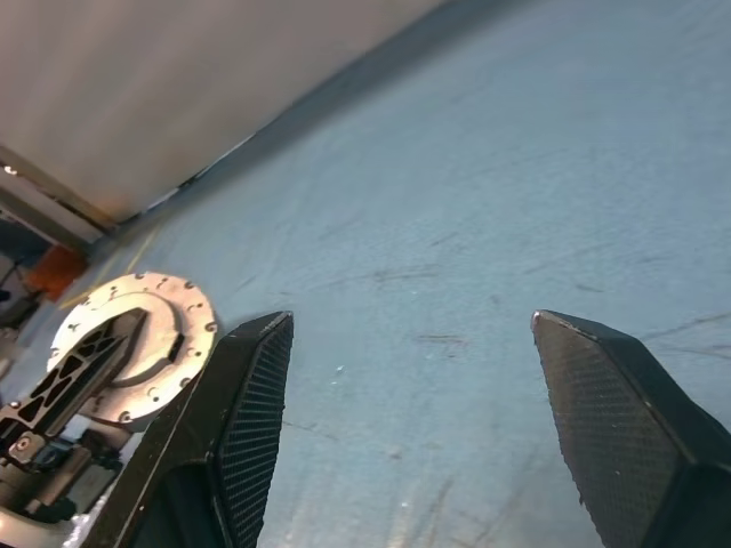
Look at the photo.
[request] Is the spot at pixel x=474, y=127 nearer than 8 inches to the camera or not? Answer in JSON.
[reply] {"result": false}
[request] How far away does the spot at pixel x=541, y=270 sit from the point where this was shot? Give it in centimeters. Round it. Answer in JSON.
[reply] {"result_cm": 19}
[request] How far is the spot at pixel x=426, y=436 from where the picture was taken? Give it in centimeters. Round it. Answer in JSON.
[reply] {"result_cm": 18}
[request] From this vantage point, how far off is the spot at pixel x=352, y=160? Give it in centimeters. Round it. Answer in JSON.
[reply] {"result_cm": 44}
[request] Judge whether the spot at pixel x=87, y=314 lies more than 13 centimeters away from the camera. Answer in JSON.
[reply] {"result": true}
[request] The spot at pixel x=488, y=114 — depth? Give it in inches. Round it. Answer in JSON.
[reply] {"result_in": 12}
